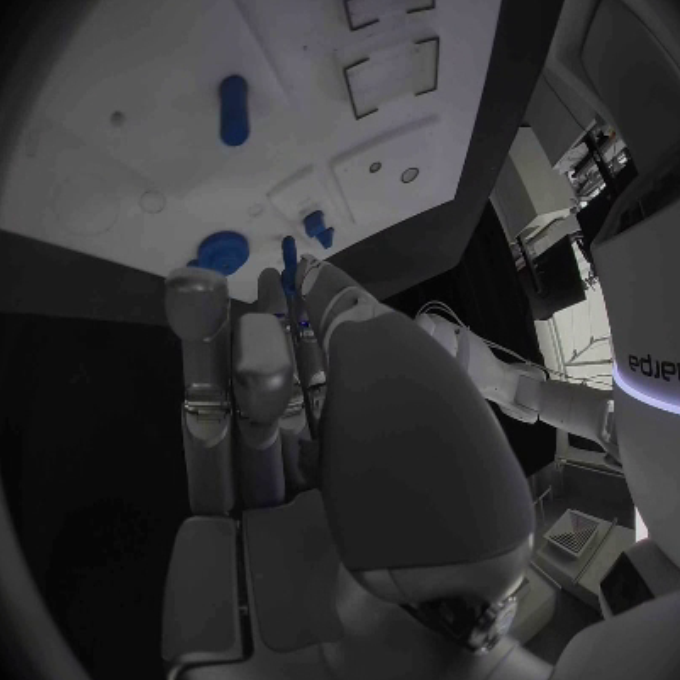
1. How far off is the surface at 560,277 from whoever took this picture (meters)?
I'd estimate 1.039 meters.
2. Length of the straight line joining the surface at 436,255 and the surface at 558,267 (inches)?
Close to 51.9 inches.
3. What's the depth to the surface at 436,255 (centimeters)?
Close to 51.9 centimeters.
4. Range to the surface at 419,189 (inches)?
Its depth is about 10.3 inches.
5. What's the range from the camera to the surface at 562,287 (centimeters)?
The camera is 103.2 centimeters from the surface at 562,287.
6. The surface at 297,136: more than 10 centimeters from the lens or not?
Yes
